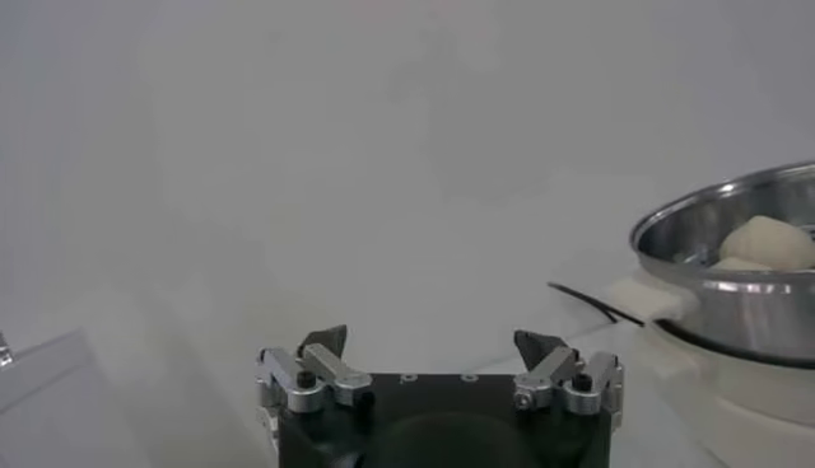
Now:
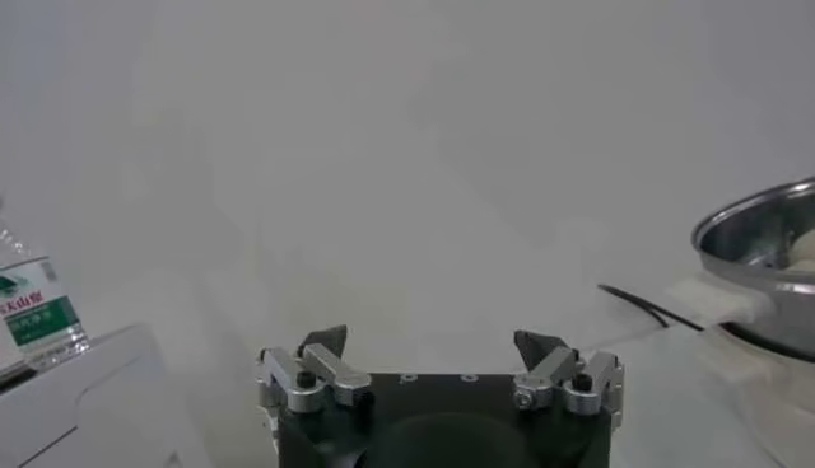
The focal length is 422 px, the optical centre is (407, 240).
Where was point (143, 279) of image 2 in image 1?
[81, 285]
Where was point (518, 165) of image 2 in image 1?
[471, 166]
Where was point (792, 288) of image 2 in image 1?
[717, 285]
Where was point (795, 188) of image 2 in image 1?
[723, 189]
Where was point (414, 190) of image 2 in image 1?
[367, 190]
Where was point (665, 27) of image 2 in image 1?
[609, 32]
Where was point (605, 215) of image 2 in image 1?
[555, 215]
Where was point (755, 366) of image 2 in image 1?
[685, 361]
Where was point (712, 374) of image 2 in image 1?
[647, 370]
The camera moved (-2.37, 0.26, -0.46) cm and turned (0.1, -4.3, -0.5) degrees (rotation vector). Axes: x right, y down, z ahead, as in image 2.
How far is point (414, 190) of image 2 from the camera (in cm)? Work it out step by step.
In image 1: (367, 190)
Lens distortion: small
With the camera's turn undone = (367, 190) rotated by (-0.1, 4.3, 0.5) degrees = (399, 191)
Parallax in x = 399 - 414 = -15 px
Pixels from centre = 399 - 407 = -8 px
Depth = (focal length · move right - pixels from centre · move ahead) / parallax = (422 · (-2.37) - (-8) · (-0.46)) / (-15) = (-1000.14 - 3.68) / (-15) = -1003.82 / (-15) = 66.9 cm
